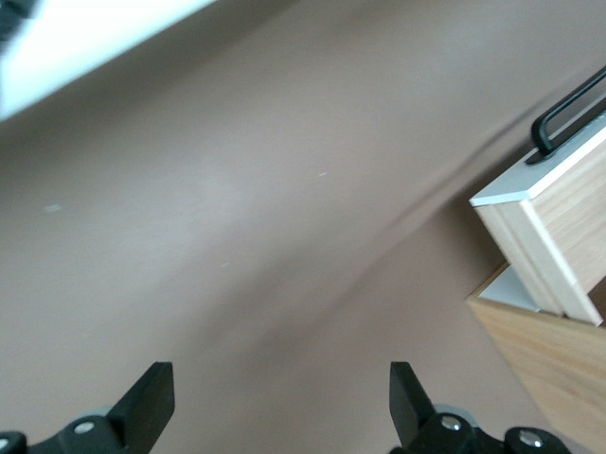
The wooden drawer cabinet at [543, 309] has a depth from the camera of 41.2 cm.
